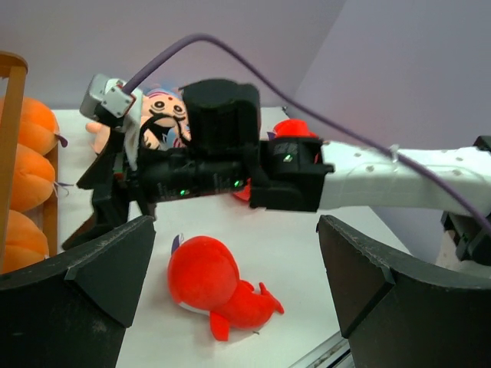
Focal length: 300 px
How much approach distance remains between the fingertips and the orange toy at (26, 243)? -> Approximately 10.0 cm.
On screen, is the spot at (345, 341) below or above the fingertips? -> The spot at (345, 341) appears below the fingertips in the photo.
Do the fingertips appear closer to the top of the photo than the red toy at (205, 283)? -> Yes.
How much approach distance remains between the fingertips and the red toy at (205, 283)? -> Approximately 8.7 cm.
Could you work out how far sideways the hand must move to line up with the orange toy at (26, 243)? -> Best guess: 27.0 cm left.
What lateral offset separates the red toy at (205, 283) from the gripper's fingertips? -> 5.6 cm left, approximately.
